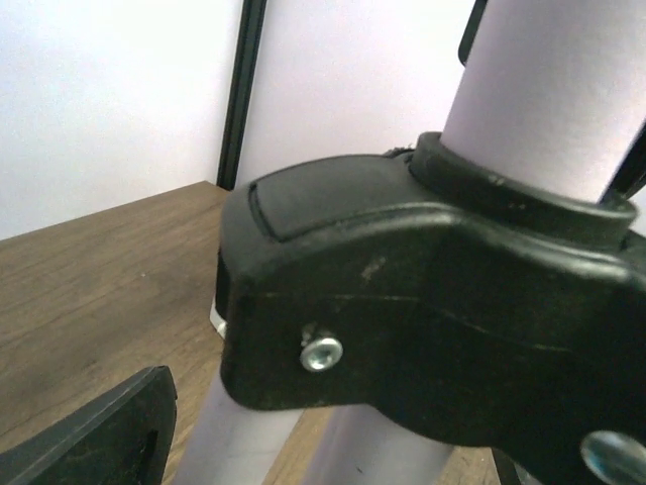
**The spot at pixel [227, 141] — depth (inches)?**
31.8 in

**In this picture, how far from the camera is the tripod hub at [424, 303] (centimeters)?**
6.2 cm

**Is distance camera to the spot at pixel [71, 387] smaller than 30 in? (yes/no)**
yes

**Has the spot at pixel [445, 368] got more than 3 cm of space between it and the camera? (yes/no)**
yes

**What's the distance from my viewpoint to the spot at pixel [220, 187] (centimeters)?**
85.6 cm

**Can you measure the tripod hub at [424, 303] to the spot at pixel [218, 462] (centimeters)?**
5.0 cm

